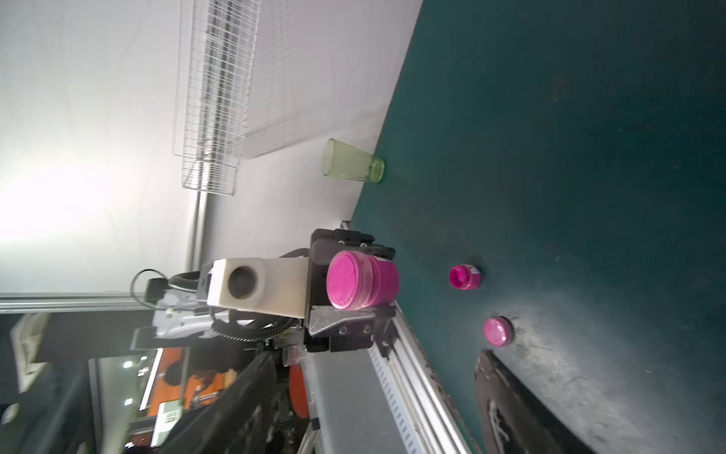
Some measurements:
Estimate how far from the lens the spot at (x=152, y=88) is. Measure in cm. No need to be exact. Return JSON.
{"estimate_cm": 57}
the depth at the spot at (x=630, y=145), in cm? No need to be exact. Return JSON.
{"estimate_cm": 25}
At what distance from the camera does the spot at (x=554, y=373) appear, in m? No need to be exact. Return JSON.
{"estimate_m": 0.27}
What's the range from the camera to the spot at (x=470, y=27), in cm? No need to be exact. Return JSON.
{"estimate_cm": 46}
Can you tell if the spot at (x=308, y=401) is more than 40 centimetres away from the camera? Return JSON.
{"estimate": true}
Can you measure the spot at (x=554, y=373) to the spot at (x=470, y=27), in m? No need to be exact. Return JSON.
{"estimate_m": 0.51}
